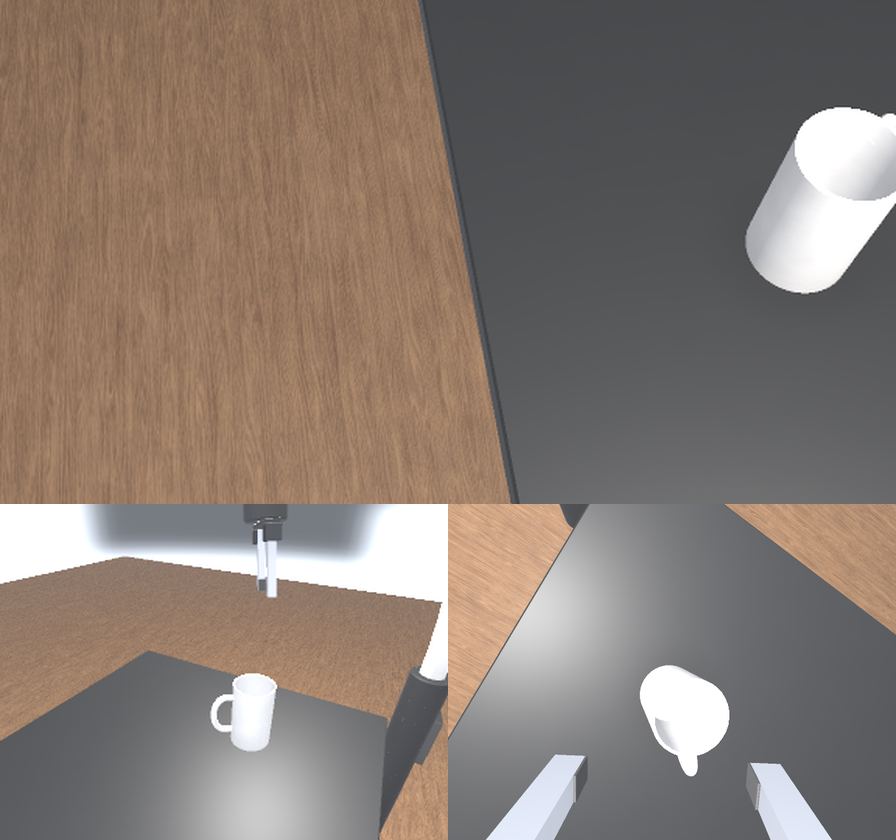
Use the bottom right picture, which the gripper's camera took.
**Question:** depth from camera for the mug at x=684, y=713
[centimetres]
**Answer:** I'd say 39.7 cm.

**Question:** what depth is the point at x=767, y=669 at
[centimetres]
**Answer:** Roughly 41.4 cm.

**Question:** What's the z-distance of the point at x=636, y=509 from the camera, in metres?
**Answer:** Somewhere near 0.364 m.

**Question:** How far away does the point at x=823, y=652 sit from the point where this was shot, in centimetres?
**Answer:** About 42.4 cm.

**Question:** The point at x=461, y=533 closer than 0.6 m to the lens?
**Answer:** no

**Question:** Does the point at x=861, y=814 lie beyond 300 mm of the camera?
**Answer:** yes

